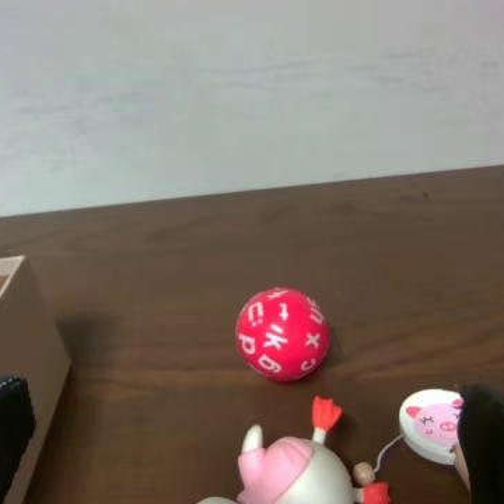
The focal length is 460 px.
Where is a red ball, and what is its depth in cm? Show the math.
Location: (282, 324)
Edges: (237, 333), (328, 333)
Apparent span = 328 - 237 = 91 px
Actual span: about 5.9 cm
Depth = focal length * actual span / apparent span = 460 * 5.9 / 91 = 29.8 cm
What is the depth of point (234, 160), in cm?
59.4
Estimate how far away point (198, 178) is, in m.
0.609
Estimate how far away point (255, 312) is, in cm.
29.5
